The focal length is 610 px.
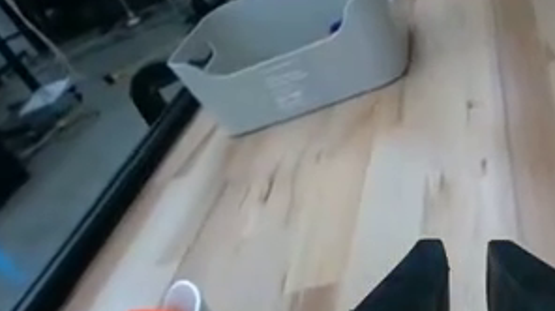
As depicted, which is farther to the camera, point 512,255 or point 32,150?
point 32,150

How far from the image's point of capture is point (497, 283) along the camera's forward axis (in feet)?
0.287

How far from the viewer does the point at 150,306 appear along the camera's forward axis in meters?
0.366

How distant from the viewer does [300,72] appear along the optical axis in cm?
45.8

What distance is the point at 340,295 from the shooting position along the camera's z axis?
29.0cm

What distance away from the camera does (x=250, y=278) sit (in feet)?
1.111

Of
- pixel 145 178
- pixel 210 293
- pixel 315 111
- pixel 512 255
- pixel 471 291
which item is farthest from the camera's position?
pixel 145 178

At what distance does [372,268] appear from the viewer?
0.293m

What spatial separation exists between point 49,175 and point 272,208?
296.0 cm

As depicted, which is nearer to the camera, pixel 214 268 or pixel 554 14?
pixel 214 268

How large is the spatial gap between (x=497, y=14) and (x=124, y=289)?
32.3cm

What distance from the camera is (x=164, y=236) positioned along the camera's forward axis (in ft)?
1.382

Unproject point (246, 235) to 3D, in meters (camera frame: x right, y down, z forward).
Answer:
(-0.017, 0.048, 0.373)

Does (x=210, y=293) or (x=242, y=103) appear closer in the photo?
(x=210, y=293)

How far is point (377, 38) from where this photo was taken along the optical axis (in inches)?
17.94

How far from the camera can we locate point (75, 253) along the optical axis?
0.461 metres

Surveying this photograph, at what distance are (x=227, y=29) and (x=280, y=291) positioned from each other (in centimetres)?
39.1

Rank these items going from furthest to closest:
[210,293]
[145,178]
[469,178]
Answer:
[145,178] → [210,293] → [469,178]

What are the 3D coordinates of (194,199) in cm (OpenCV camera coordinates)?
(-5.5, 3.1, 44.5)

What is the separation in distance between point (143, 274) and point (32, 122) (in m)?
3.763

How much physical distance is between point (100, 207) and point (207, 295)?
0.179 metres

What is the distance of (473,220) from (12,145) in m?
3.952

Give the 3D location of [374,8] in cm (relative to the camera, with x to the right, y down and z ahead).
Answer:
(7.4, -11.3, 46.2)
